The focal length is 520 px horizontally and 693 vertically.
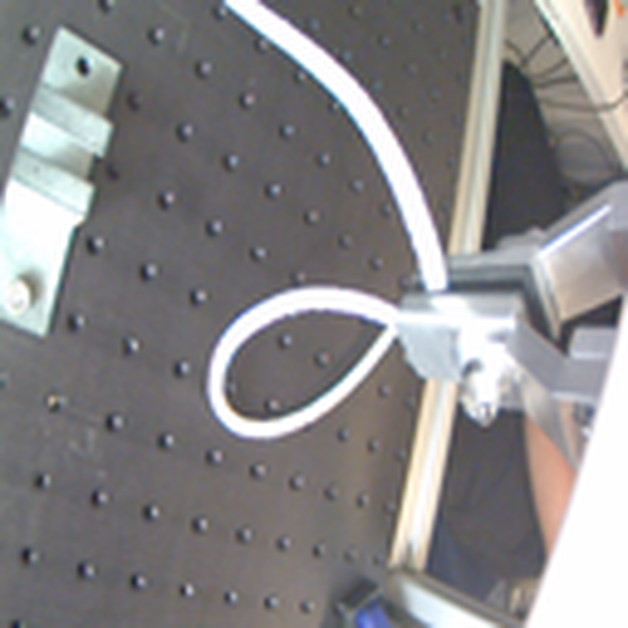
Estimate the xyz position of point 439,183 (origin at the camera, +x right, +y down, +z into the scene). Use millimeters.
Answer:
(85, -67, 335)

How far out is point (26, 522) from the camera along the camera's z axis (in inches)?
7.32

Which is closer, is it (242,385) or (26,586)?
(26,586)

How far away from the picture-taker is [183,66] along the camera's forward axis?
222 mm

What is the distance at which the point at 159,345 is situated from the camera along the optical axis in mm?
221

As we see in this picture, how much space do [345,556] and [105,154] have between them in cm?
21.6

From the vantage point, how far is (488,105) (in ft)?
1.28

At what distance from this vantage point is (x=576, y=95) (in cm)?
153.8

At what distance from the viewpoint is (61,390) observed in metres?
0.20

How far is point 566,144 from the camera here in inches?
73.31

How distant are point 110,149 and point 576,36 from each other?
1.709 feet

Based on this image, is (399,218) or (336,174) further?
(399,218)

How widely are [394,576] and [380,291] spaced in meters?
0.14

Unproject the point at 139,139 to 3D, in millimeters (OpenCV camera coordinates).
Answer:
(-73, -57, 212)

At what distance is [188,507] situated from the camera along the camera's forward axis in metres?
0.23

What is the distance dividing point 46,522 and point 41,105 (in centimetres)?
12.3

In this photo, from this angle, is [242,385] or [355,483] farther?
[355,483]

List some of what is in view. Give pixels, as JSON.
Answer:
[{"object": "cable", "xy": [296, 370]}]
